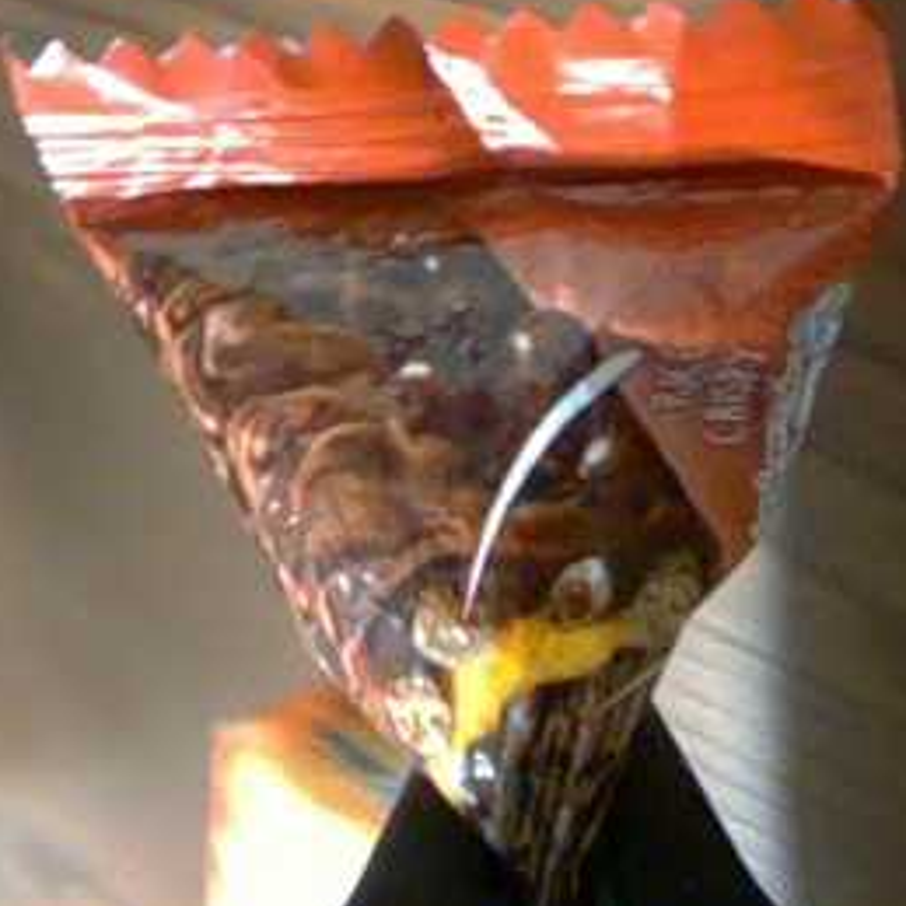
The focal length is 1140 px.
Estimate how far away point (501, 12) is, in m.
0.14
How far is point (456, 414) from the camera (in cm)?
7.4
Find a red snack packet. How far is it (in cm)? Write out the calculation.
Pixel: (477, 253)
Edge pixels: (448, 27), (519, 871)
Apparent size = sqrt((519 - 448)^2 + (871 - 27)^2) = 847 px
Real size: about 5.8 cm
Depth = focal length * real size / apparent size = 1140 * 5.8 / 847 = 7.8 cm
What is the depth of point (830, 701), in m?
0.13
